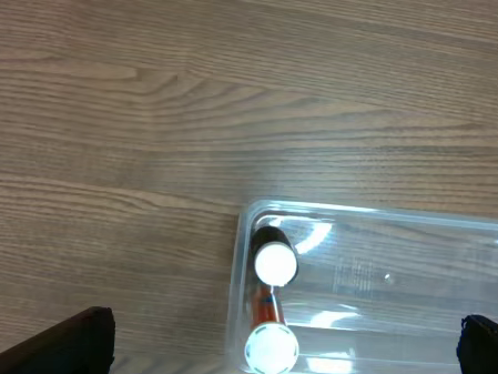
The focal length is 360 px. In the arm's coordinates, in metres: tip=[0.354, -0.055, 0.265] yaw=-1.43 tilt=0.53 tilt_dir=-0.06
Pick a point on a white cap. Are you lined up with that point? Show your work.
White cap: at (273, 343)
Going straight down, the gripper lands at: (257, 263)
Offset right in the image ~ 0.004 m
Offset up in the image ~ -0.033 m
Image right, in the arm's axes = (cos(yaw), sin(yaw)) = (cos(-1.43), sin(-1.43)) = (0.140, -0.990)
Image up, in the arm's axes = (-sin(yaw), cos(yaw)) = (0.990, 0.140)
Move = offset right * image right + offset up * image up = 0.004 * (0.140, -0.990) + (-0.033) * (0.990, 0.140) = (-0.032, -0.009) m
Target = tip + move = (0.354, -0.055) + (-0.032, -0.009) = (0.322, -0.064) m
Distance to move = sqrt((-0.032)**2 + (-0.009)**2) = 0.033 m
Lined up (within 0.02 m)? 0.033 >= 0.02, so no
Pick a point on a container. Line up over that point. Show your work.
Container: at (406, 270)
Going straight down, the gripper lands at: (257, 263)
Offset right in the image ~ 0.161 m
Offset up in the image ~ -0.021 m
Image right, in the arm's axes = (cos(yaw), sin(yaw)) = (cos(-1.43), sin(-1.43)) = (0.140, -0.990)
Image up, in the arm's axes = (-sin(yaw), cos(yaw)) = (0.990, 0.140)
Move = offset right * image right + offset up * image up = 0.161 * (0.140, -0.990) + (-0.021) * (0.990, 0.140) = (0.002, -0.162) m
Target = tip + move = (0.354, -0.055) + (0.002, -0.162) = (0.356, -0.217) m
Distance to move = sqrt(0.002**2 + (-0.162)**2) = 0.162 m
Already lined up (within 0.02 m)? 0.162 >= 0.02, so no
